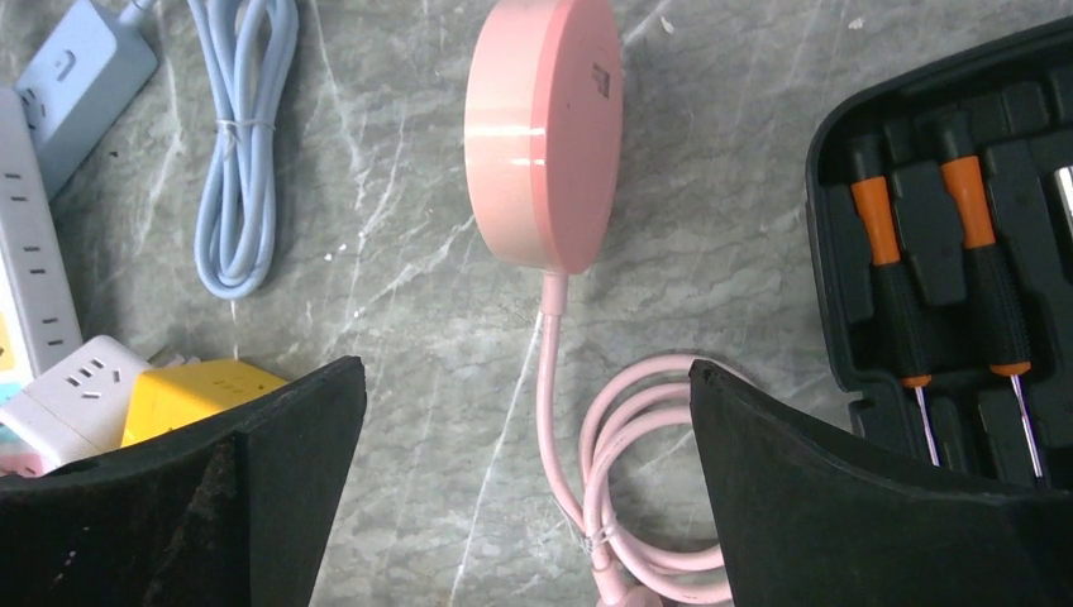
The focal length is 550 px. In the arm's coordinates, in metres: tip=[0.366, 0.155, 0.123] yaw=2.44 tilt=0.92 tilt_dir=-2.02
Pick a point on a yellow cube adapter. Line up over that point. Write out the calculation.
Yellow cube adapter: at (184, 392)
Where the gripper would land: (612, 343)
Gap right in the image ≈ -0.190 m
Gap up in the image ≈ -0.023 m
Image right, in the arm's axes = (cos(yaw), sin(yaw)) = (cos(2.44), sin(2.44)) = (-0.764, 0.645)
Image up, in the arm's axes = (-sin(yaw), cos(yaw)) = (-0.645, -0.764)
Move = gap right · image right + gap up · image up = -0.190 · (-0.764, 0.645) + (-0.023) · (-0.645, -0.764) = (0.160, -0.105) m
New position = tip + move = (0.366, 0.155) + (0.160, -0.105) = (0.526, 0.050) m
Distance to move = √(0.160² + (-0.105)²) = 0.191 m
Lined up before moving (within 0.02 m)? 0.191 ≥ 0.02, so no
